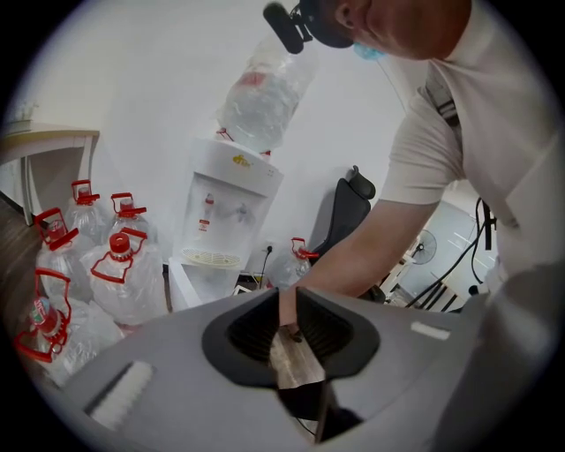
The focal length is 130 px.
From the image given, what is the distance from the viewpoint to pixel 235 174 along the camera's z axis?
1.187ft

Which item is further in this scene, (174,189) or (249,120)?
(174,189)

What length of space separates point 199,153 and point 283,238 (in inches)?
28.81

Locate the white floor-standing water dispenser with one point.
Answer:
[224, 221]

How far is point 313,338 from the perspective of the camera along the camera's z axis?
0.083 metres

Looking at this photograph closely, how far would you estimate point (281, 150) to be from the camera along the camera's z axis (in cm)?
66.1

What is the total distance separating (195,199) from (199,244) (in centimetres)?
17.9

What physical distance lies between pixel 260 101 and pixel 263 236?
27.96 inches

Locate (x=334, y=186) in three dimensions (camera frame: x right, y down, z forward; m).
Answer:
(0.354, -0.269, 0.901)

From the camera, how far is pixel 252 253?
0.886 meters

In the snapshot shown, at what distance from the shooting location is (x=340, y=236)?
89.0cm

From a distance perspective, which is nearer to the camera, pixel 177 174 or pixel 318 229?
pixel 177 174

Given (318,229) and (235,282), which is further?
(318,229)

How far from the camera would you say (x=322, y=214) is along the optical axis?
0.971 metres

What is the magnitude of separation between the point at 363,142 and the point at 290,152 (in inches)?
24.28

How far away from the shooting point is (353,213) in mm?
929

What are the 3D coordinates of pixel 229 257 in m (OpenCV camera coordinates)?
(-0.223, 0.133, 0.505)

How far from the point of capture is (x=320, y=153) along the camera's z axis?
29.55 inches
